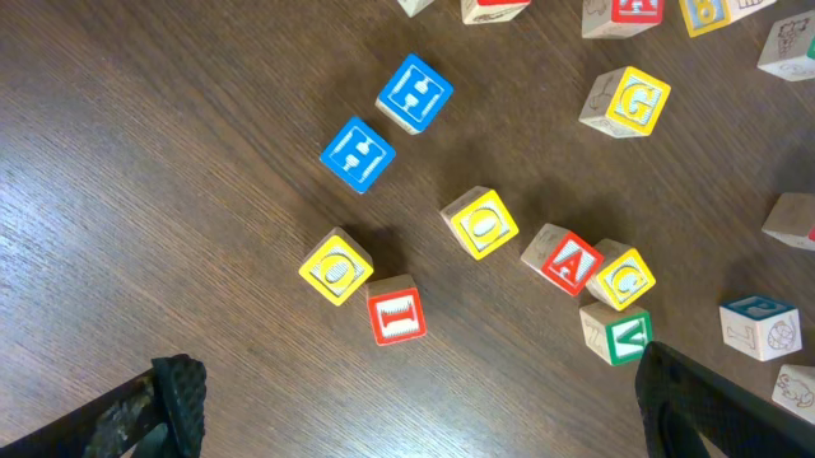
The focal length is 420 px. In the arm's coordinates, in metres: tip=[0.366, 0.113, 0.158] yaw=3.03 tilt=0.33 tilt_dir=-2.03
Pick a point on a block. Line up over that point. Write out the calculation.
Block: pixel (338, 266)
Going straight down, the gripper lands at: (375, 245)
Error right in the picture ≈ -0.023 m
Error up in the picture ≈ -0.006 m
Picture right, in the arm's axes = (cos(yaw), sin(yaw)) = (cos(3.03), sin(3.03)) = (-0.994, 0.111)
Picture up, in the arm's axes = (-sin(yaw), cos(yaw)) = (-0.111, -0.994)
Move = error right · picture right + error up · picture up = -0.023 · (-0.994, 0.111) + (-0.006) · (-0.111, -0.994) = (0.024, 0.003) m
Target = tip + move = (0.366, 0.113) + (0.024, 0.003) = (0.390, 0.116) m
Distance to move = √(0.024² + 0.003²) = 0.024 m
Lined up before the move (within 0.02 m)? 0.024 ≥ 0.02, so no
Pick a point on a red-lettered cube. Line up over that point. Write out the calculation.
Red-lettered cube: pixel (558, 255)
Going straight down, the gripper lands at: (375, 245)
Error right in the picture ≈ 0.106 m
Error up in the picture ≈ -0.001 m
Picture right, in the arm's axes = (cos(yaw), sin(yaw)) = (cos(3.03), sin(3.03)) = (-0.994, 0.111)
Picture up, in the arm's axes = (-sin(yaw), cos(yaw)) = (-0.111, -0.994)
Move = error right · picture right + error up · picture up = 0.106 · (-0.994, 0.111) + (-0.001) · (-0.111, -0.994) = (-0.105, 0.013) m
Target = tip + move = (0.366, 0.113) + (-0.105, 0.013) = (0.261, 0.126) m
Distance to move = √((-0.105)² + 0.013²) = 0.106 m
Lined up before the move (within 0.02 m)? 0.106 ≥ 0.02, so no
